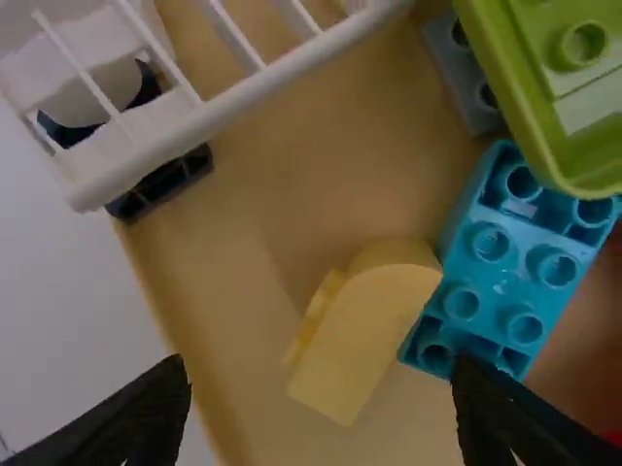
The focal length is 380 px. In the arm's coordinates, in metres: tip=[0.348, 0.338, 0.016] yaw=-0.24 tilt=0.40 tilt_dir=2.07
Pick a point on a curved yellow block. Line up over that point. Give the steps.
Curved yellow block: pixel (362, 335)
Where the gripper would land: (327, 363)
Offset right in the image ≈ 0.009 m
Offset up in the image ≈ 0.008 m
Image right, in the arm's axes = (cos(yaw), sin(yaw)) = (cos(-0.24), sin(-0.24)) = (0.971, -0.238)
Image up, in the arm's axes = (-sin(yaw), cos(yaw)) = (0.238, 0.971)
Move = offset right × image right + offset up × image up = 0.009 × (0.971, -0.238) + 0.008 × (0.238, 0.971) = (0.011, 0.006) m
Target = tip + move = (0.348, 0.338) + (0.011, 0.006) = (0.359, 0.344) m
Length of the move = √(0.011² + 0.006²) = 0.013 m
Already lined up (within 0.02 m)? 0.013 < 0.02, so yes
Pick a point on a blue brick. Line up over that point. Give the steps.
Blue brick: pixel (514, 263)
Where the gripper would land: (327, 363)
Offset right in the image ≈ 0.046 m
Offset up in the image ≈ 0.027 m
Image right, in the arm's axes = (cos(yaw), sin(yaw)) = (cos(-0.24), sin(-0.24)) = (0.971, -0.238)
Image up, in the arm's axes = (-sin(yaw), cos(yaw)) = (0.238, 0.971)
Move = offset right × image right + offset up × image up = 0.046 × (0.971, -0.238) + 0.027 × (0.238, 0.971) = (0.051, 0.015) m
Target = tip + move = (0.348, 0.338) + (0.051, 0.015) = (0.399, 0.353) m
Length of the move = √(0.051² + 0.015²) = 0.053 m
Already lined up (within 0.02 m)? 0.053 ≥ 0.02, so no
